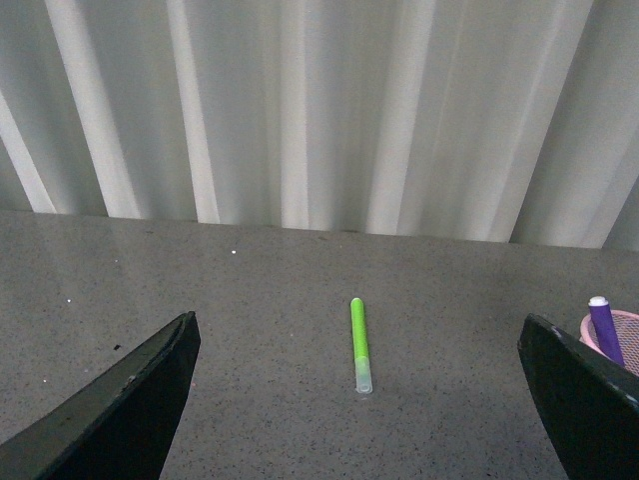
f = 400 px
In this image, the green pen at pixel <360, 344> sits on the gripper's right.
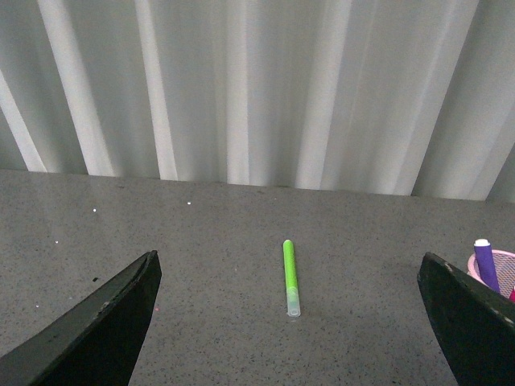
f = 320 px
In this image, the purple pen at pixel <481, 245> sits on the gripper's right.
